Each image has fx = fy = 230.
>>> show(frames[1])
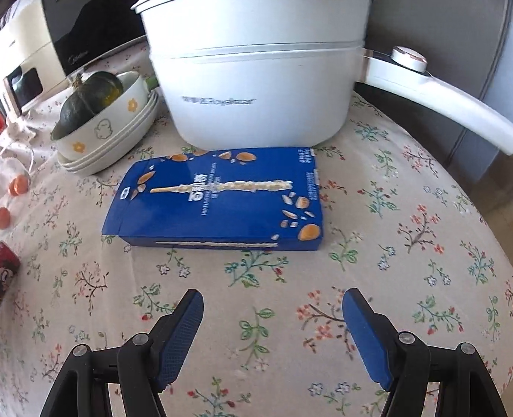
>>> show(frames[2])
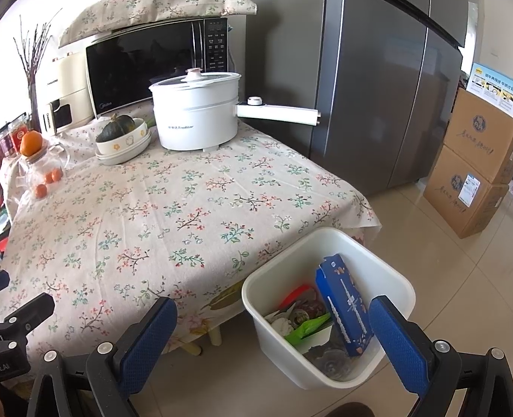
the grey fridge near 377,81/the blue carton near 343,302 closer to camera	the blue carton
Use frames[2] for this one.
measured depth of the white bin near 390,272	33 cm
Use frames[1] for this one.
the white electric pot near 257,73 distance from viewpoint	15 cm
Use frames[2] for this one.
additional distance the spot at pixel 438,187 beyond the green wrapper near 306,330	51 cm
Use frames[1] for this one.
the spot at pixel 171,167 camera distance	20 cm
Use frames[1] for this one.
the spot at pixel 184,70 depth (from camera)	16 cm
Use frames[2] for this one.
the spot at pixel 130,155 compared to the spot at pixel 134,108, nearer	the spot at pixel 130,155
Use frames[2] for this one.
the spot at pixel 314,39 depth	50 cm
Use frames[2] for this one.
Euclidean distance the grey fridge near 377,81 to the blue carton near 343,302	61 cm
